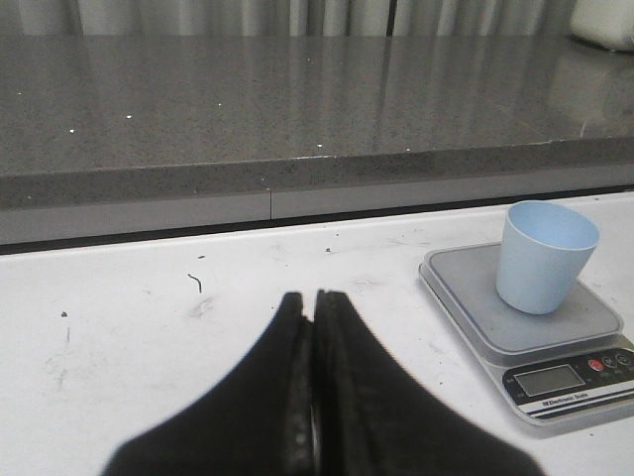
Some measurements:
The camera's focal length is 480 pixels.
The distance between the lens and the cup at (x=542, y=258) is three hundred ninety-eight millimetres.
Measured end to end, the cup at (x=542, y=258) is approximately one hundred one millimetres.
